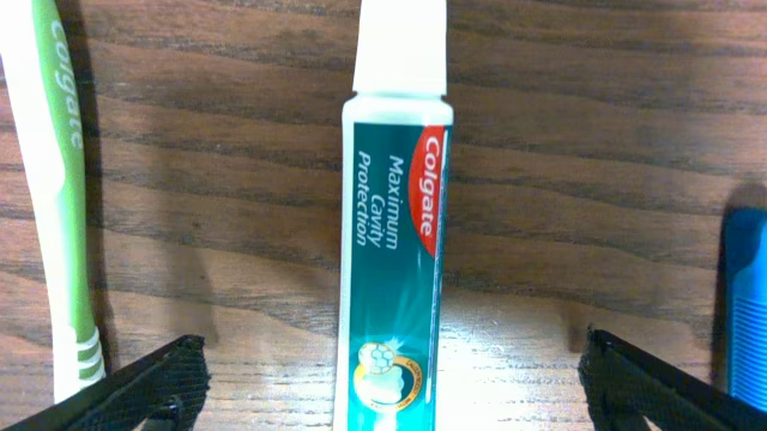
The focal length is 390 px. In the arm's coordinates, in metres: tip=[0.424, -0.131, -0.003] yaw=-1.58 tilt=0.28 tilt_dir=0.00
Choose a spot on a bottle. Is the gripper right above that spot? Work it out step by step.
Bottle: pixel (398, 115)
Going straight down, the gripper lands at: (382, 353)
Offset right in the picture ≈ 0.003 m
Offset up in the picture ≈ 0.056 m
Picture right, in the arm's axes = (cos(yaw), sin(yaw)) = (cos(-1.58), sin(-1.58)) = (-0.009, -1.000)
Picture up, in the arm's axes = (-sin(yaw), cos(yaw)) = (1.000, -0.009)
Move = offset right × picture right + offset up × picture up = 0.003 × (-0.009, -1.000) + 0.056 × (1.000, -0.009) = (0.056, -0.004) m
Target = tip + move = (0.424, -0.131) + (0.056, -0.004) = (0.480, -0.135) m
Distance to move = √(0.056² + (-0.004)²) = 0.056 m
Lined up (within 0.02 m)? 0.056 ≥ 0.02, so no
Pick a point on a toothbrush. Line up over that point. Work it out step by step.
Toothbrush: pixel (32, 49)
Going straight down, the gripper lands at: (382, 353)
Offset right in the picture ≈ -0.071 m
Offset up in the picture ≈ 0.069 m
Picture right, in the arm's axes = (cos(yaw), sin(yaw)) = (cos(-1.58), sin(-1.58)) = (-0.009, -1.000)
Picture up, in the arm's axes = (-sin(yaw), cos(yaw)) = (1.000, -0.009)
Move = offset right × picture right + offset up × picture up = -0.071 × (-0.009, -1.000) + 0.069 × (1.000, -0.009) = (0.070, 0.070) m
Target = tip + move = (0.424, -0.131) + (0.070, 0.070) = (0.494, -0.061) m
Distance to move = √(0.070² + 0.070²) = 0.099 m
Lined up already (within 0.02 m)? 0.099 ≥ 0.02, so no
